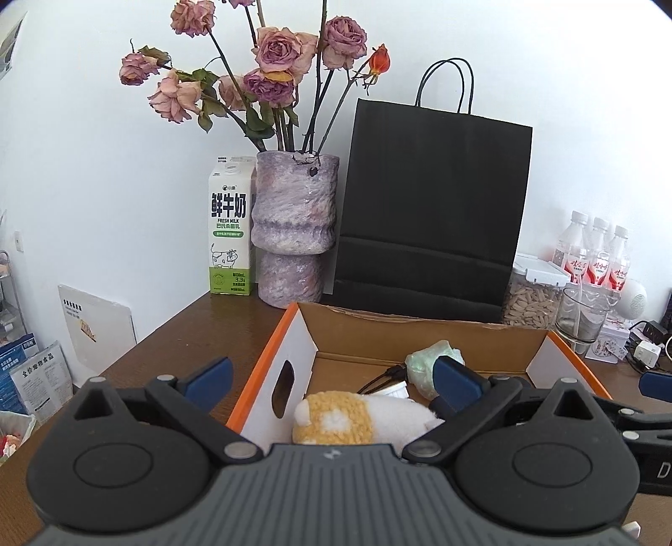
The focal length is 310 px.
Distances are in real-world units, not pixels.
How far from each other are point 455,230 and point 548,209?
236mm

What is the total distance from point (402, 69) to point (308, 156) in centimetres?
24.8

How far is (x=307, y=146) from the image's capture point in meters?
0.408

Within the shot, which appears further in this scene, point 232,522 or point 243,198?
point 243,198

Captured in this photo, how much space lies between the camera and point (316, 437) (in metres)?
0.201

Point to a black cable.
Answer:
(384, 376)

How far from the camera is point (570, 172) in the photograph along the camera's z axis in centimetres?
42.7

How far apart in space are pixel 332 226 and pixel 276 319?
16.5 cm

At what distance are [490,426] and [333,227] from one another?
1.417 ft

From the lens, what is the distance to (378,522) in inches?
1.53

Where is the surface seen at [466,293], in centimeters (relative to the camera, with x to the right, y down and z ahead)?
(19.4, 1.7, 42.7)

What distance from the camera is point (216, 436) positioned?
0.063 metres

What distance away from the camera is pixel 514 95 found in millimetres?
410

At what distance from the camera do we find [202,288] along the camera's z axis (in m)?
0.651

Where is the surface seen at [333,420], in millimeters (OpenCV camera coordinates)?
(0, 99, 208)

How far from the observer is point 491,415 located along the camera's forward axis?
2.78 inches

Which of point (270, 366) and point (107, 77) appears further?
point (107, 77)
